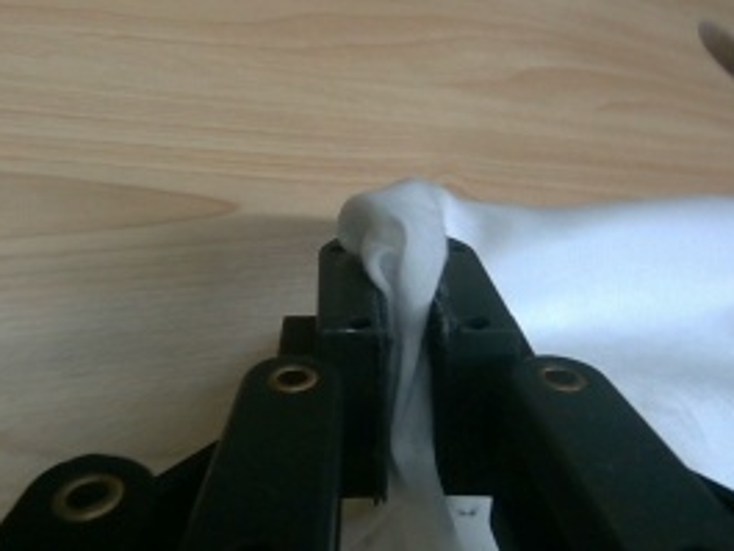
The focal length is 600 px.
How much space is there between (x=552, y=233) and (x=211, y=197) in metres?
0.106

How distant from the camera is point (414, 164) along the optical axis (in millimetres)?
193

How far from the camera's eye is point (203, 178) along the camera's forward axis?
15.4 centimetres

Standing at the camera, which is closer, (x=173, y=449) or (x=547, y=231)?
(x=173, y=449)

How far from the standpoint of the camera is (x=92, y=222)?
0.135m

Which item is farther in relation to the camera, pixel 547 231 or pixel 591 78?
pixel 591 78

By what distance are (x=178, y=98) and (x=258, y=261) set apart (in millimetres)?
53

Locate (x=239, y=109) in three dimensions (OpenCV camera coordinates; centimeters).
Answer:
(-3.7, -4.8, 17.0)

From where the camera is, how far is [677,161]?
0.272 m

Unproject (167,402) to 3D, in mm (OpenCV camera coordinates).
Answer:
(-43, 27, 126)

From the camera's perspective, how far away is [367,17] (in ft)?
0.711

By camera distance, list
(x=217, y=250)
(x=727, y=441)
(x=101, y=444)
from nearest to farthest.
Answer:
(x=101, y=444)
(x=217, y=250)
(x=727, y=441)

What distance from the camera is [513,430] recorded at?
7.2 centimetres

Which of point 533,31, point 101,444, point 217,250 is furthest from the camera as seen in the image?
point 533,31

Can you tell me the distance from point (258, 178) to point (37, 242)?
58 mm

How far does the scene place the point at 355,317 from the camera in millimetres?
85

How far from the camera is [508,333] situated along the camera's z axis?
0.267 ft

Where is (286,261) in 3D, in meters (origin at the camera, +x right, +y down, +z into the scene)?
(-0.021, -0.004, 0.155)

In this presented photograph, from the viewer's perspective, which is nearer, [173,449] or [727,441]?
[173,449]

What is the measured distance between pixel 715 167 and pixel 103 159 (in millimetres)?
268

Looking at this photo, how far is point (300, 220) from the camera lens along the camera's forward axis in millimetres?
163

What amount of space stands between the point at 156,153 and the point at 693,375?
0.177 m

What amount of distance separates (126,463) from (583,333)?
156 mm
